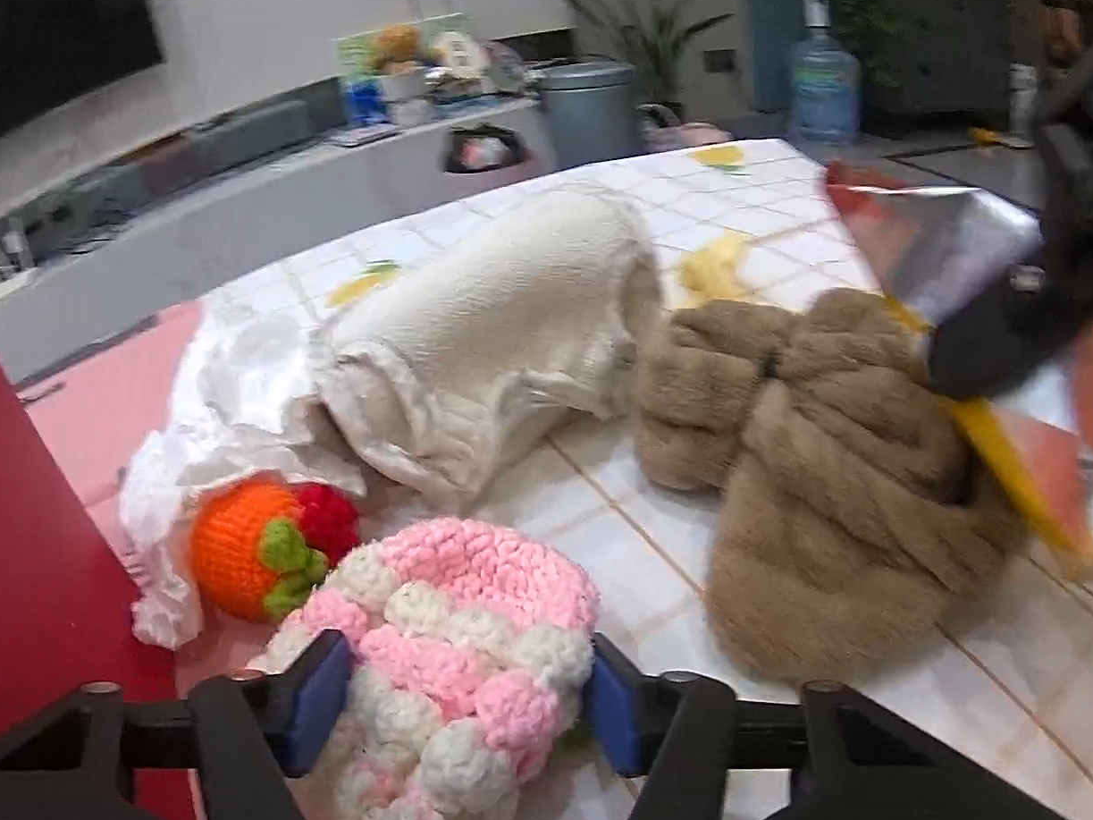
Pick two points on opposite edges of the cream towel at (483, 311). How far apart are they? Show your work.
Physical span ≈ 7.1 cm
Endpoints: (446, 251), (552, 424)
Span in the image = √((552 − 446)² + (424 − 251)²) = 203 px
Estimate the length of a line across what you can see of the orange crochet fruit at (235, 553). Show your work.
Physical span ≈ 4.1 cm
Endpoints: (220, 607), (257, 481)
Span in the image = √((257 − 220)² + (607 − 481)²) = 131 px
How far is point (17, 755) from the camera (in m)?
0.07
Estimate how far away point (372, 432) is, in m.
0.20
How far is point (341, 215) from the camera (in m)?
1.52
